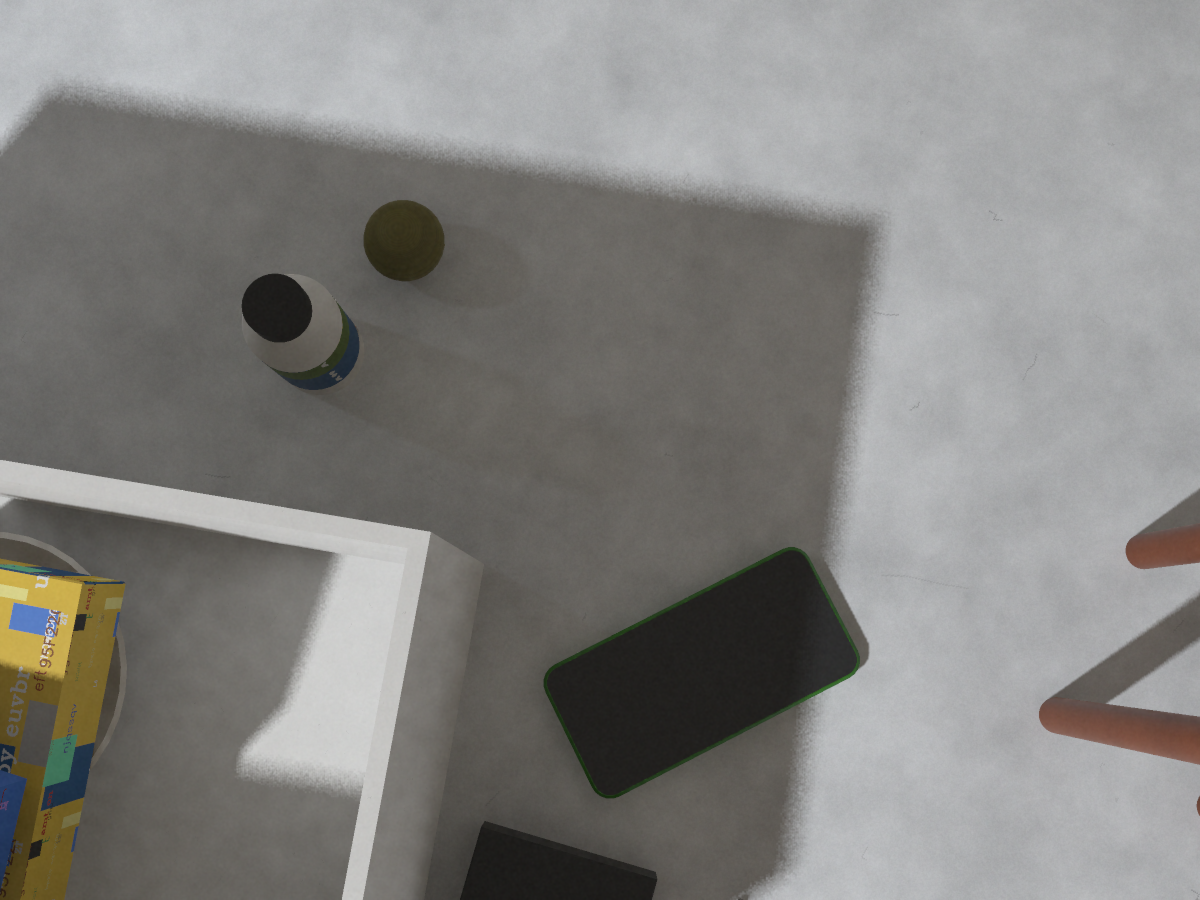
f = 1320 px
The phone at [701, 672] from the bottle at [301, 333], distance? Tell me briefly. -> The real-world distance between the phone at [701, 672] and the bottle at [301, 333] is approximately 0.264 m.
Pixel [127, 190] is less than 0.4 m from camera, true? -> no
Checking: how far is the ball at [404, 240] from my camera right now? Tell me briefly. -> The distance between the lens and the ball at [404, 240] is 0.678 m.
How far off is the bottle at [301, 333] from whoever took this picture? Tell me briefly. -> The range from the camera to the bottle at [301, 333] is 0.621 m.
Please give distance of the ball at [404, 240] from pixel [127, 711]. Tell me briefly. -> The direct distance between the ball at [404, 240] and pixel [127, 711] works out to 0.283 m.
